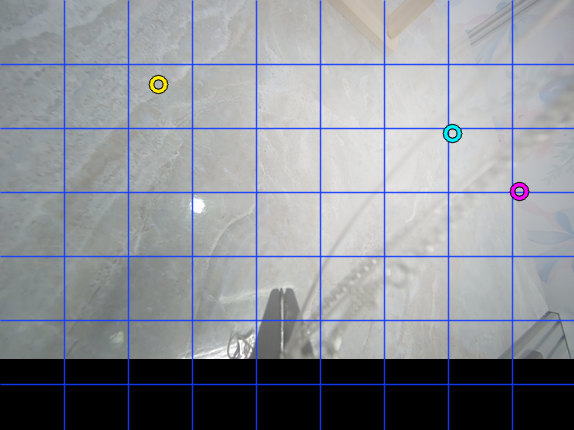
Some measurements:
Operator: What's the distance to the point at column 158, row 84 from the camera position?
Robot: 6.0 inches
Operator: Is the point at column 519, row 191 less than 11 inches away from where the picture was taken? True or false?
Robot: false
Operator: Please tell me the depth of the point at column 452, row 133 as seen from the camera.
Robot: 15.4 inches
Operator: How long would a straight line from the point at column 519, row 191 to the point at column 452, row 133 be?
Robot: 13.1 inches
